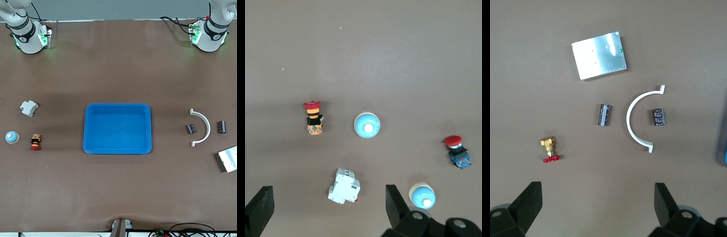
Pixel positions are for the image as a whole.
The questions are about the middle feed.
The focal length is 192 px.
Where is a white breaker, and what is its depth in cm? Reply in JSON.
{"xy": [344, 186], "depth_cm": 47.6}
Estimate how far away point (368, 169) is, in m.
0.504
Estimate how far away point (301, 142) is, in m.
0.491
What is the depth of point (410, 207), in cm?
52.4
